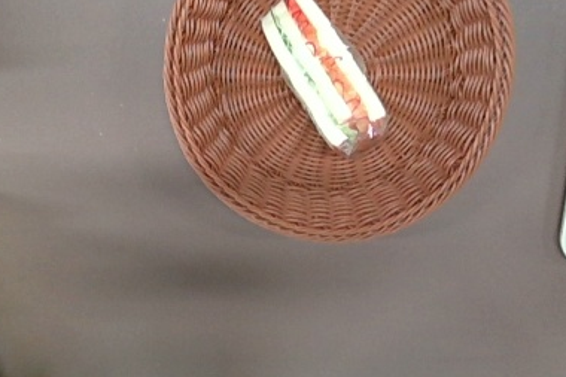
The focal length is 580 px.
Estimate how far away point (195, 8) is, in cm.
47.9
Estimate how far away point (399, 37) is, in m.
0.510
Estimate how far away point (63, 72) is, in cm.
55.1
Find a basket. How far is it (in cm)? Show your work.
Pixel: (444, 72)
Endpoints: (166, 61), (513, 61)
Apparent span = 513 - 166 = 347 px
True span: about 28.9 cm
Distance = focal length * true span / apparent span = 580 * 28.9 / 347 = 48.3 cm
